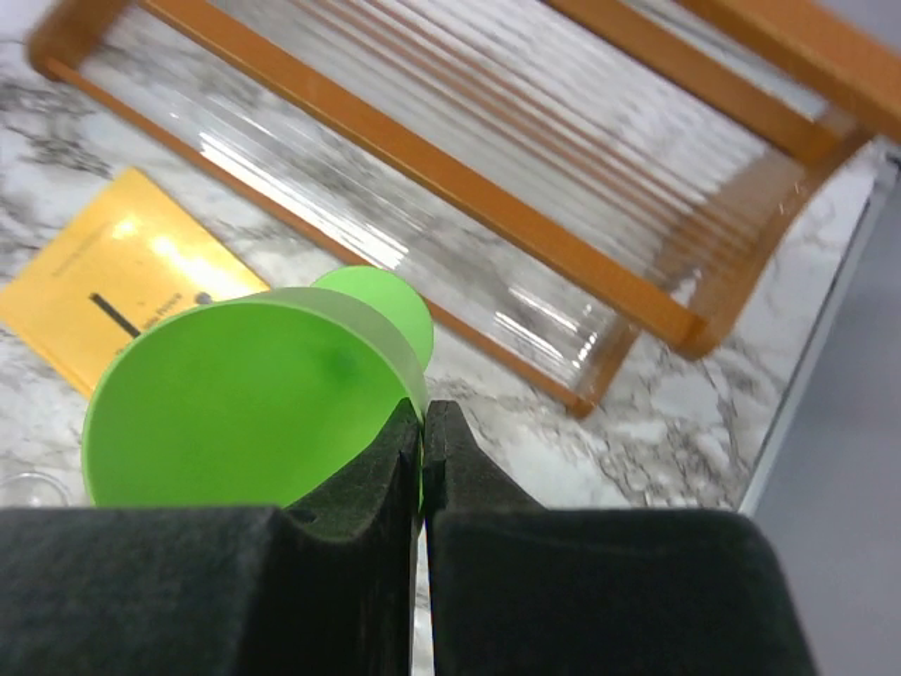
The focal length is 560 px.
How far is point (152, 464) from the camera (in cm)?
14.2
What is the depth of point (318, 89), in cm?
27.9
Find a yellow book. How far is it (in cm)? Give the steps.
Pixel: (133, 261)
Opposite edges: (57, 369), (198, 223)
Size in the image = √((198 − 57)² + (369 − 223)²) = 203 px
Physical size ≈ 14.6 cm
Depth = focal length × physical size / size in the image = 560 × 14.6 / 203 = 40.3 cm
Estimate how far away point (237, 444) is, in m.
0.16
